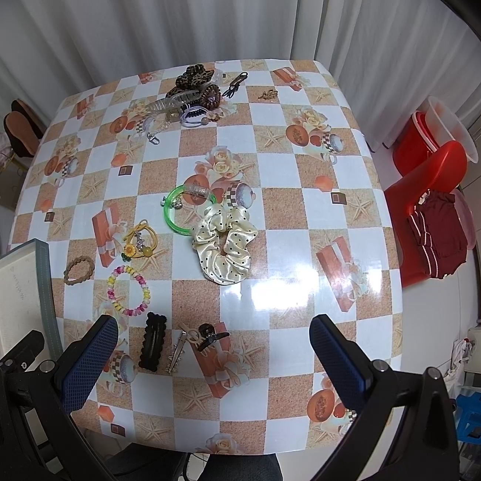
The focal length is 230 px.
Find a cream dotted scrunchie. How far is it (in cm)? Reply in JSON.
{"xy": [226, 269], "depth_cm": 28.3}
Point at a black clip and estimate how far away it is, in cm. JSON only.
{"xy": [234, 86], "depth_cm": 38.4}
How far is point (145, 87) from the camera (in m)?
0.419
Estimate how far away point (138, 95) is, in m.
0.412
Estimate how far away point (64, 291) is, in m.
0.316
